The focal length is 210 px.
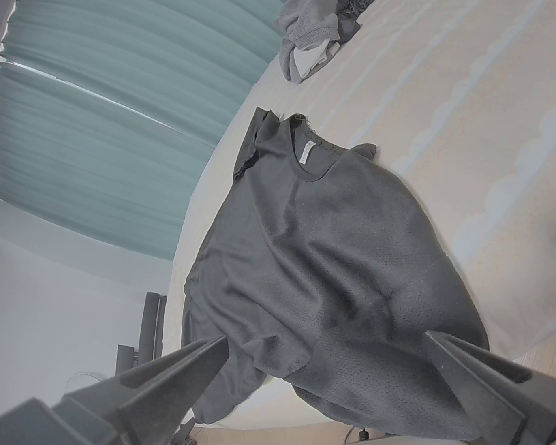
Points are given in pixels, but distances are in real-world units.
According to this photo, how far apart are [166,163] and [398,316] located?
209.5 centimetres

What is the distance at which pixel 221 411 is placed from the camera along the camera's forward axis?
24.9 cm

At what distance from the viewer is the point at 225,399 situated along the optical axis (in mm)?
246

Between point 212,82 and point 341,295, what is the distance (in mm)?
1731

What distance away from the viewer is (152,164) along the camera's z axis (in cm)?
178.5

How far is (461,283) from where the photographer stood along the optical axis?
8.0 cm

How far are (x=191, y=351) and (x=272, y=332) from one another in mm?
134

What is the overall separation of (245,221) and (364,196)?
0.246 meters

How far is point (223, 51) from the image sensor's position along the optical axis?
1.243 m

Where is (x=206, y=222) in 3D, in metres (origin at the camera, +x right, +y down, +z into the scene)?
(-0.250, -0.002, 0.729)

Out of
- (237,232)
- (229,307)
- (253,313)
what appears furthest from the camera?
(237,232)

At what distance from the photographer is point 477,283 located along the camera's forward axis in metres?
0.076

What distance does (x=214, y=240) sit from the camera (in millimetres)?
494

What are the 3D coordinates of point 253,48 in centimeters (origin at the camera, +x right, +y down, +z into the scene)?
(-21.8, -121.1, 124.6)

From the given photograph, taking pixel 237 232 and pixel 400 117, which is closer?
pixel 400 117

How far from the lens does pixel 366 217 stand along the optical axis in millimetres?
148

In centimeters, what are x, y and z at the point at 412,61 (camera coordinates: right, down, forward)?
(13.2, -17.4, 16.0)

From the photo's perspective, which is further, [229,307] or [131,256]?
[131,256]

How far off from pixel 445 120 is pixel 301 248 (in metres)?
0.165

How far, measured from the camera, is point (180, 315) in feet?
2.180

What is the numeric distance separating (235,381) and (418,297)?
0.257 meters

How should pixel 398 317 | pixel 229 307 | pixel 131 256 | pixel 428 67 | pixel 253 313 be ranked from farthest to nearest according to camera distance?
pixel 131 256 → pixel 229 307 → pixel 253 313 → pixel 428 67 → pixel 398 317

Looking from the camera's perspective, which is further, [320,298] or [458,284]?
[320,298]
